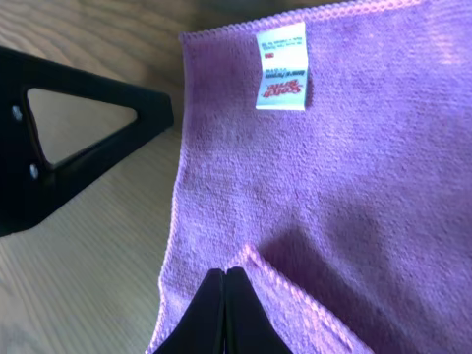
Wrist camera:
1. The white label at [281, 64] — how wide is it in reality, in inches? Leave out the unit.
0.8
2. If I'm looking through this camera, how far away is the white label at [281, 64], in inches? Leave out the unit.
5.4
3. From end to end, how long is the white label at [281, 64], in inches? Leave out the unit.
1.4
